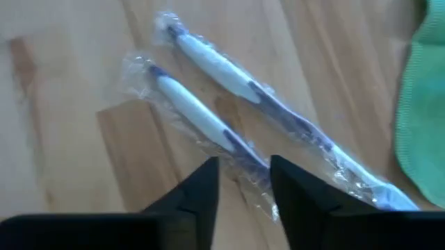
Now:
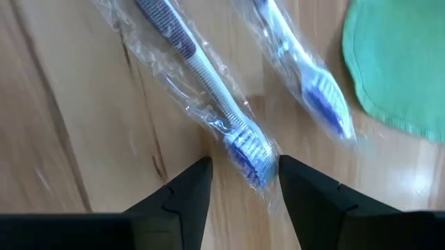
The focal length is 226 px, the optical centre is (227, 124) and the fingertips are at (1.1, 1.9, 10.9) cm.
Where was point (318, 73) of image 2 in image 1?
[385, 189]
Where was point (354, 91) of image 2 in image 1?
[421, 194]
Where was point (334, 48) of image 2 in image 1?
[390, 164]
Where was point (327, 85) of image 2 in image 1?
[398, 198]
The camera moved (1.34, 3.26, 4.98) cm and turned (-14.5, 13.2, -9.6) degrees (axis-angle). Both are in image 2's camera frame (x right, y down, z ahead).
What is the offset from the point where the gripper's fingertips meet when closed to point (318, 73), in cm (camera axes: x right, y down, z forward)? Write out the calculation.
Same point in image 1: (385, 189)
Lens distortion: small
Without the rotation = (385, 189) rotated by (14.5, -13.2, 9.6) degrees = (306, 144)
Parallax in y = 144 - 73 = 71 px
Pixels from centre = 144 - 124 = 20 px
Depth = (focal length × move down - pixels from centre × move ahead) / parallax = (226 × 3.26 - 20 × 4.98) / 71 = (736.76 - 99.6) / 71 = 637.16 / 71 = 9.0 cm
Right of the camera = (x - centre x) × depth / focal length = (318 - 227) × 9.0 / 226 = 3.6 cm
Down from the camera = (y - centre y) × depth / focal length = (73 - 124) × 9.0 / 226 = -2.0 cm
From the fingertips = (right, down, depth) - fingertips = (3.6, -2.0, 9.0) - (1.1, 1.9, 10.9) = (2.5, -3.9, -1.9) cm
If I closed now, would that point be between the fingertips? no
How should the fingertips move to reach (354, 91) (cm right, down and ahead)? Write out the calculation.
Same point in image 1: (421, 194)
Lens distortion: small
Without the rotation = (421, 194) rotated by (14.5, -13.2, 9.6) degrees = (331, 151)
Parallax in y = 151 - 91 = 60 px
Pixels from centre = 151 - 124 = 27 px
Depth = (focal length × move down - pixels from centre × move ahead) / parallax = (226 × 3.26 - 27 × 4.98) / 60 = (736.76 - 134.46) / 60 = 602.3 / 60 = 10.0 cm
Right of the camera = (x - centre x) × depth / focal length = (354 - 227) × 10.0 / 226 = 5.6 cm
Down from the camera = (y - centre y) × depth / focal length = (91 - 124) × 10.0 / 226 = -1.5 cm
From the fingertips = (right, down, depth) - fingertips = (5.6, -1.5, 10.0) - (1.1, 1.9, 10.9) = (4.5, -3.4, -0.9) cm
If I closed now, would that point be between the fingertips? no
